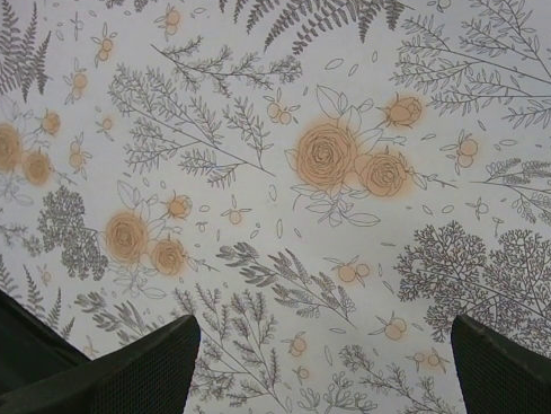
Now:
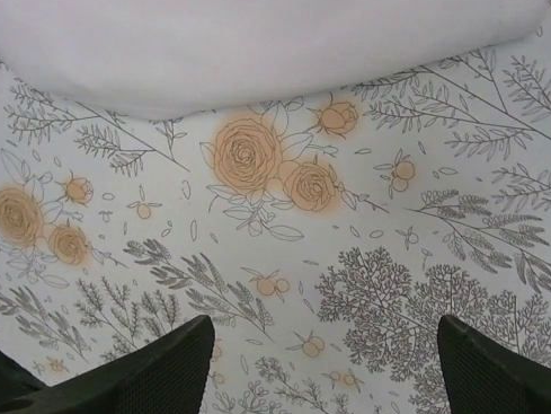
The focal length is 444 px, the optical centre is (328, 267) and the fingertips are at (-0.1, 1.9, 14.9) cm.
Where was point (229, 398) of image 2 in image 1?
[314, 394]
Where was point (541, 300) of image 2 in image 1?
out of view
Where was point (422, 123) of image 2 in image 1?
[479, 104]
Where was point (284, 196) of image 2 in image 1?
[360, 186]
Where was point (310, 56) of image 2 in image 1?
[376, 65]
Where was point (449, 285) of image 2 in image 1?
[523, 250]
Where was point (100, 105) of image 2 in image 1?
[201, 132]
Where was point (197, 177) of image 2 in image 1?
[282, 180]
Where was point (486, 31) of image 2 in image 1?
[526, 17]
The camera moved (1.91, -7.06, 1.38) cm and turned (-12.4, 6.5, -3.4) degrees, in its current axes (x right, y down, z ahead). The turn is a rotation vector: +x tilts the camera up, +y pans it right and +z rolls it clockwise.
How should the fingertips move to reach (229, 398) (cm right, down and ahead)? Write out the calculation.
Match in image 1: (314, 394)
Lens distortion: small
Without the rotation = (314, 394) rotated by (12.4, -6.5, 3.4) degrees = (260, 293)
Shift in y = 293 − 398 = -105 px
Pixels from centre = 293 − 267 = 26 px
Depth = (focal length × move down − pixels from centre × move ahead) ÷ shift = (444 × (-7.06) − 26 × 1.38) ÷ (-105) = (-3134.64 − 35.88) ÷ (-105) = -3170.52 ÷ (-105) = 30.2 cm
Right of the camera = (x − centre x) × depth ÷ focal length = (229 − 328) × 30.2 ÷ 444 = -6.7 cm
Down from the camera = (y − centre y) × depth ÷ focal length = (398 − 267) × 30.2 ÷ 444 = 8.9 cm
Offset = (right, down, depth) − fingertips = (-6.7, 8.9, 30.2) − (-0.1, 1.9, 14.9) = (-6.6, 7.0, 15.3) cm
Would the fingertips close on that exact spot? no
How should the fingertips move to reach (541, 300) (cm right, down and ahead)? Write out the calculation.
Match in image 1: out of view, so can't triangulate
Depth ≈ 23.7 cm
Right of the camera = (x − centre x) × depth ÷ focal length = (541 − 328) × 23.7 ÷ 444 = 11.4 cm
Down from the camera = (y − centre y) × depth ÷ focal length = (300 − 267) × 23.7 ÷ 444 = 1.8 cm
Offset = (right, down, depth) − fingertips = (11.4, 1.8, 23.7) − (-0.1, 1.9, 14.9) = (11.5, -0.1, 8.8) cm
Would the fingertips close on that exact spot? no
